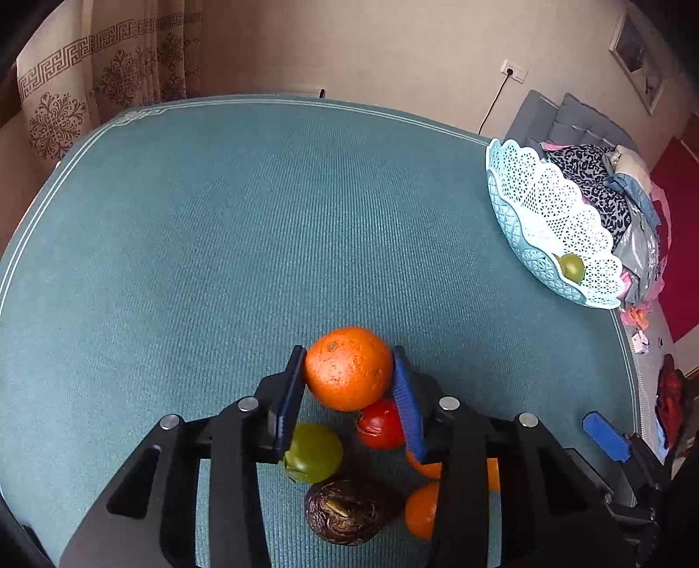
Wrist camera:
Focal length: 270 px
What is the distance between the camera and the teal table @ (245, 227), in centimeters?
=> 18 centimeters
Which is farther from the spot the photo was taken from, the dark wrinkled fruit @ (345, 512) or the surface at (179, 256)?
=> the surface at (179, 256)
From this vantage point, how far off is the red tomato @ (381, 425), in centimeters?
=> 11 centimeters
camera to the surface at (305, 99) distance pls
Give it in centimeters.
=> 33 centimeters
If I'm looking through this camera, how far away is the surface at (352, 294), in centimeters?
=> 17 centimeters
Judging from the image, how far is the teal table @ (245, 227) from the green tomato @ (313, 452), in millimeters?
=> 149 millimeters
